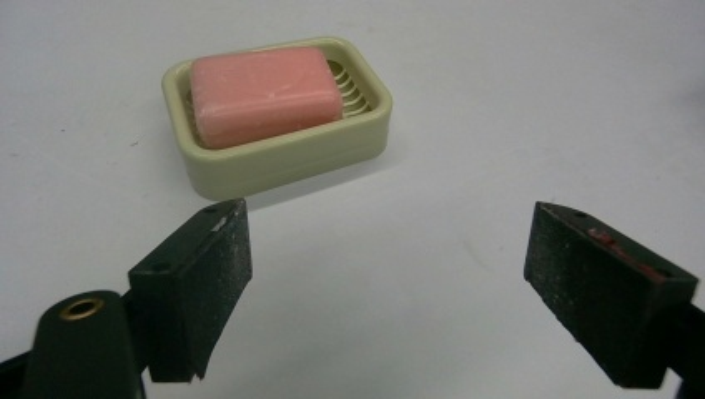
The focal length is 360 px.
> What would the pink soap bar measure tip to tip? (Unit: inches)
2.9
> Along the viewing direction, how far away is the pink soap bar? (Unit: inches)
7.4
> How far is the green soap dish from where the picture was taken? (Unit: inches)
7.3
